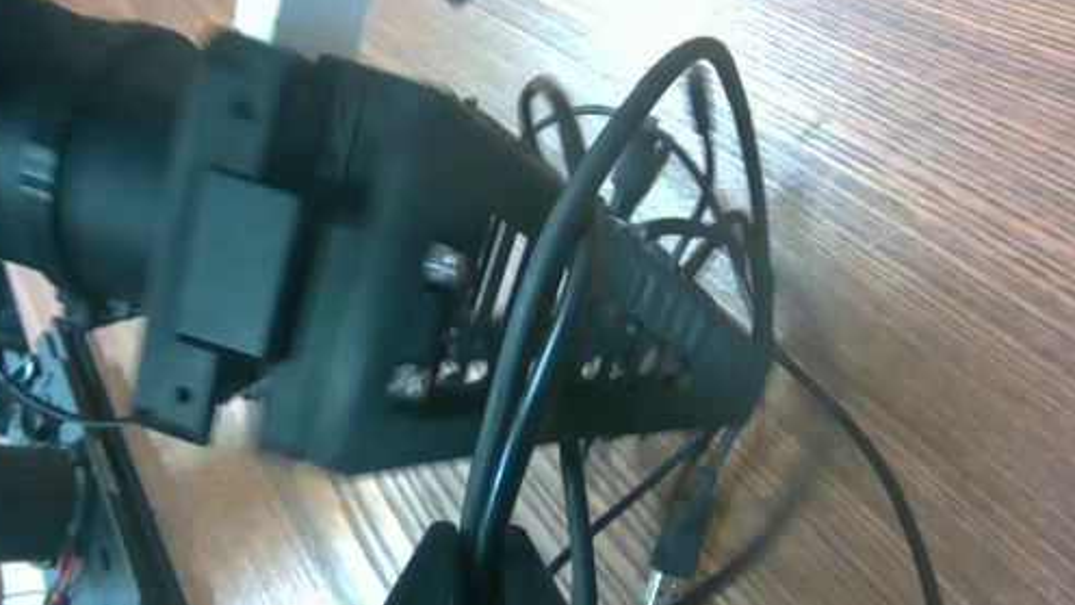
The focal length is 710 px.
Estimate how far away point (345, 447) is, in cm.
10.7
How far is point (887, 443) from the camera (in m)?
0.213
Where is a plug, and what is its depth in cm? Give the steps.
Location: (677, 549)
Edges: (664, 603), (699, 466)
Size in the image = √((699 - 664)² + (603 - 466)²) = 141 px
Physical size ≈ 4.7 cm
Depth = focal length · physical size / size in the image = 710 · 4.7 / 141 = 23.7 cm
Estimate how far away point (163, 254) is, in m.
0.102
